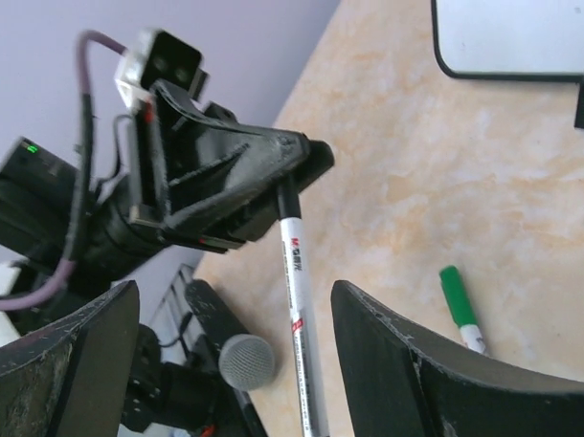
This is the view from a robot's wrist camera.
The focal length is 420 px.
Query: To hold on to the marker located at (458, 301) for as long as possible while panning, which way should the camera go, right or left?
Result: right
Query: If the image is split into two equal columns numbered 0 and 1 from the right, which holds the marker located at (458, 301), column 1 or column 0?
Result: column 0
